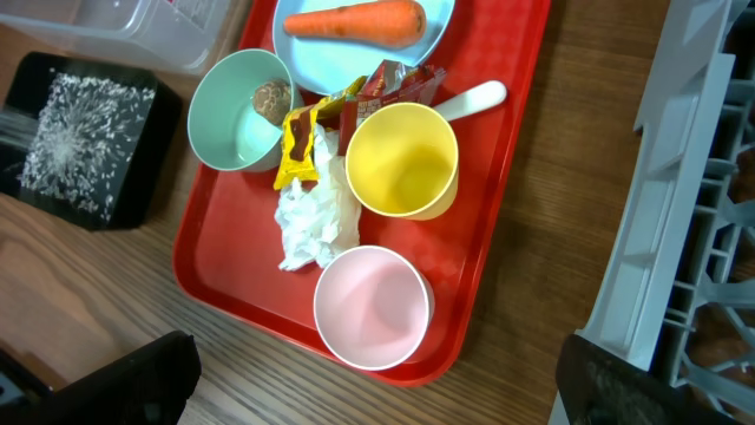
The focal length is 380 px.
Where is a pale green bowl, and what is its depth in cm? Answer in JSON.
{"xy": [234, 139], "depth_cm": 40.4}
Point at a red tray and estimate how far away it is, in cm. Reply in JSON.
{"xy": [227, 249], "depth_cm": 38.6}
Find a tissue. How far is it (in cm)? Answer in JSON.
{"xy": [319, 213], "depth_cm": 29.7}
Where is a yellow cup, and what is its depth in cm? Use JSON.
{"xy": [402, 154], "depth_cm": 30.4}
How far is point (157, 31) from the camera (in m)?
0.37
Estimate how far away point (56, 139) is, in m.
0.45
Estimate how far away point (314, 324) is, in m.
0.34
